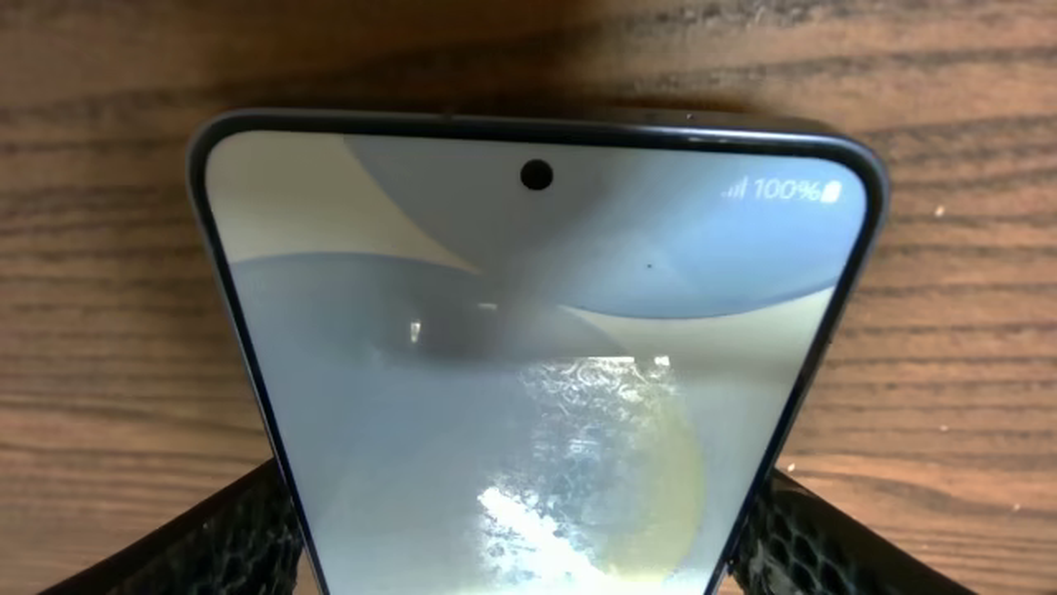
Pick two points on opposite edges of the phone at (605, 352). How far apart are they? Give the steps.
True span ≈ 7.7 cm
Endpoints: (243, 352), (821, 352)
Span in pixels = 821 - 243 = 578 px
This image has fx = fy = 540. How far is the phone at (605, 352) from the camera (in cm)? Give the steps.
Depth = focal length × true span / span in pixels = 540 × 7.7 / 578 = 7.2 cm
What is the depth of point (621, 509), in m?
0.087
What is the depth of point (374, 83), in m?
0.069
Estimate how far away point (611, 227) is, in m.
0.062
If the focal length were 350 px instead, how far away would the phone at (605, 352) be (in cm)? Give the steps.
Depth = focal length × true span / span in pixels = 350 × 7.7 / 578 = 4.7 cm
